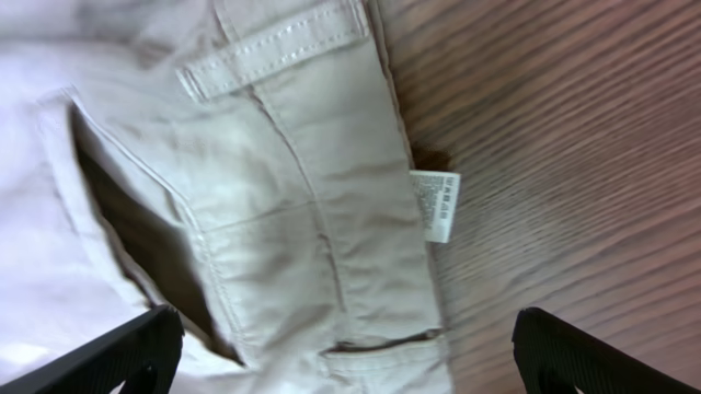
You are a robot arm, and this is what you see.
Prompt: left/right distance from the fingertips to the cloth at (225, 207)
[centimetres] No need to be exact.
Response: 6 cm left

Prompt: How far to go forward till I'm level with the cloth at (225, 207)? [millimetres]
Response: 83 mm

